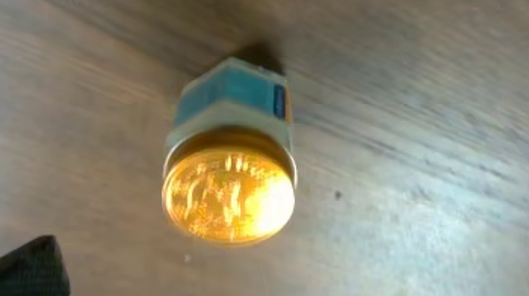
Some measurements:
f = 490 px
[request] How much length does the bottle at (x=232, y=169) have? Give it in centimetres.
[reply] 6.4cm
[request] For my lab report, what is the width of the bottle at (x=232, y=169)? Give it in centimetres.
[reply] 3.9cm
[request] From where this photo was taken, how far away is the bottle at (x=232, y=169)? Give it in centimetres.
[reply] 14.4cm
